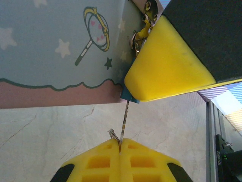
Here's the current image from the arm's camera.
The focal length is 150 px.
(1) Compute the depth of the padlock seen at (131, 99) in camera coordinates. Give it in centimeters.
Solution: 9 cm or so.
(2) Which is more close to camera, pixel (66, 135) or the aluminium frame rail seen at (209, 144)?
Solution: Closer: pixel (66, 135)
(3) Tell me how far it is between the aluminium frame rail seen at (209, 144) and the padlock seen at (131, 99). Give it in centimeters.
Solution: Roughly 39 cm.
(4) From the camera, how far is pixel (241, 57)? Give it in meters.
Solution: 0.05 m or so.
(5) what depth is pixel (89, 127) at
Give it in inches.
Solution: Estimated at 7 in.
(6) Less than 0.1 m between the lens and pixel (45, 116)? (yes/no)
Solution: No
